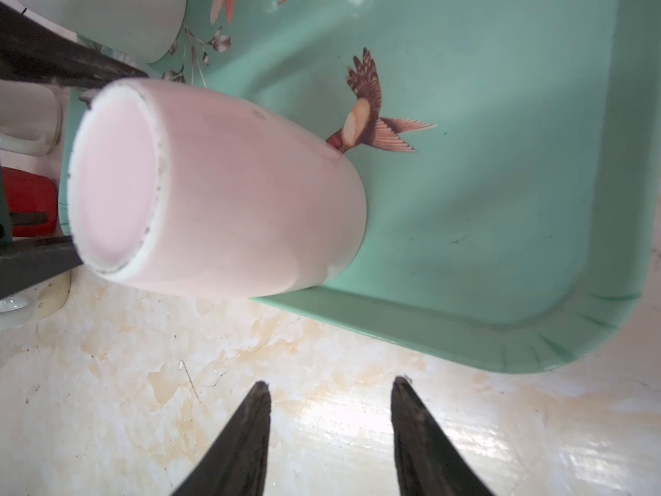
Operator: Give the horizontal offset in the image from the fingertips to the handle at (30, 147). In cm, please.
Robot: Left 35.3 centimetres.
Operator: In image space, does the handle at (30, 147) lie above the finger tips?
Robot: Yes.
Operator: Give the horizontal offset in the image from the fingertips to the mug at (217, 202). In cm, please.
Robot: Left 3.5 centimetres.
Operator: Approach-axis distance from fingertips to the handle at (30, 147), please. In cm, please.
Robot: 26.8 centimetres.
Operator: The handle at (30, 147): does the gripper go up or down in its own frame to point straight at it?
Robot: Up.
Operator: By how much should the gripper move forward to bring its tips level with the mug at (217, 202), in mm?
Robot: 18 millimetres.
